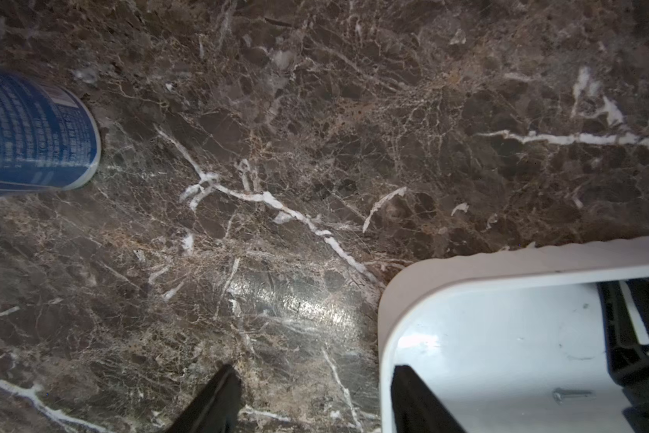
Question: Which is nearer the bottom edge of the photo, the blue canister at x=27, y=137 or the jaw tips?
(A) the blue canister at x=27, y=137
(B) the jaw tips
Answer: B

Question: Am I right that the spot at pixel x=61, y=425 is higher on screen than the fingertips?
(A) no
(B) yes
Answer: A

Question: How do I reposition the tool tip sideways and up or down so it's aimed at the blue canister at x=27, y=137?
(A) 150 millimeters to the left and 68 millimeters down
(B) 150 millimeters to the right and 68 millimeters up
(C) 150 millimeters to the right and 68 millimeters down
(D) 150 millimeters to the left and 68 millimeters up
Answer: D

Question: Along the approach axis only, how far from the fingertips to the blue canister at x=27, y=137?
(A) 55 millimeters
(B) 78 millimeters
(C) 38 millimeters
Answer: B

